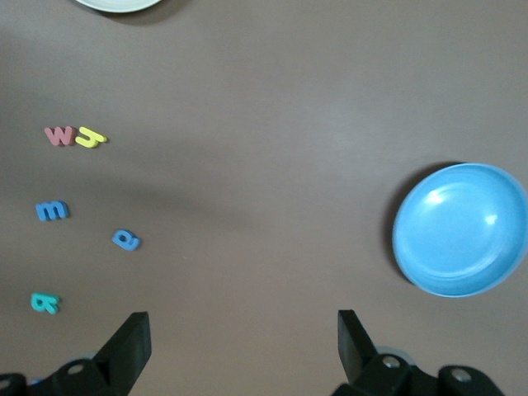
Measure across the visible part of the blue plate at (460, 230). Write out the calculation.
Real span ≈ 19.5 cm
Opposite edges: (460, 164), (460, 296)
Apparent span = 296 − 164 = 132 px
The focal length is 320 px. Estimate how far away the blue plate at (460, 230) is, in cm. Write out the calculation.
Depth = focal length × real span ÷ apparent span = 320 × 19.5 ÷ 132 = 47.3 cm
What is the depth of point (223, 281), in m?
0.473
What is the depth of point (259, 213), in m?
0.457
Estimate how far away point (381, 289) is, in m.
0.485
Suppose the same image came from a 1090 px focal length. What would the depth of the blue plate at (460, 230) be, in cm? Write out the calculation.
Depth = focal length × real span ÷ apparent span = 1090 × 19.5 ÷ 132 = 161.0 cm
